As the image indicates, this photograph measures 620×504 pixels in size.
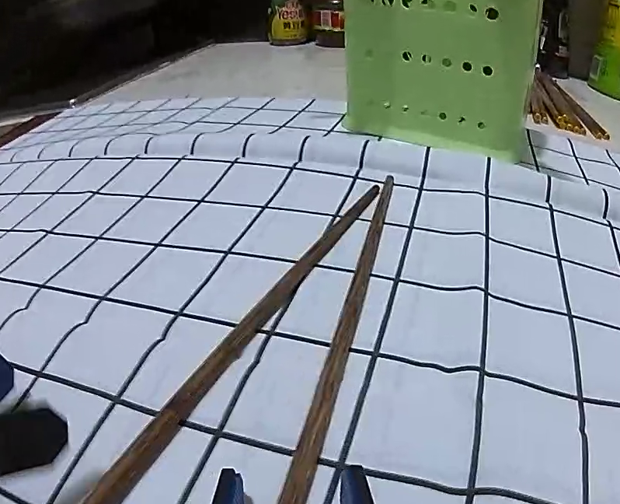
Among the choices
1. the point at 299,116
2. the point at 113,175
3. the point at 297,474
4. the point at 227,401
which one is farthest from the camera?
the point at 299,116

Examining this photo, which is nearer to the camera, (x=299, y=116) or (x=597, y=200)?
(x=597, y=200)

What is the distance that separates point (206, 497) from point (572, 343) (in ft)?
0.483

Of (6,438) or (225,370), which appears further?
(225,370)

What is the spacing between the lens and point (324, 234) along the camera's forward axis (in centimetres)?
23.4

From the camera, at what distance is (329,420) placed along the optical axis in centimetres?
14.0

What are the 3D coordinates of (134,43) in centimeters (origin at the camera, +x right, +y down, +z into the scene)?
(-28.1, -36.6, 71.6)

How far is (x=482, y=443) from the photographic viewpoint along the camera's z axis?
13.1 cm

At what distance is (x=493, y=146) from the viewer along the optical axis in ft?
1.047

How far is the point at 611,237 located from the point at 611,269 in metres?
0.034

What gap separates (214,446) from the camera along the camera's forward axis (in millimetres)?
134

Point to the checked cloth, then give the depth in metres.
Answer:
[595, 341], 0.169 metres

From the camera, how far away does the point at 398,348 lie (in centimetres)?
16.7

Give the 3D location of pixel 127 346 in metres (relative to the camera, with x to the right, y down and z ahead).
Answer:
(-0.070, 0.034, 0.171)

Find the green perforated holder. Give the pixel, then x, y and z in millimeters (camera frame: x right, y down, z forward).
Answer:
(431, 61), at (83, -136, 310)

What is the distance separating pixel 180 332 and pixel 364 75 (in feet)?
0.818

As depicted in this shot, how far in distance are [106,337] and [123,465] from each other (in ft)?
0.208

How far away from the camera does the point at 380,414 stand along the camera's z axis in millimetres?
142

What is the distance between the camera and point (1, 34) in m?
0.668
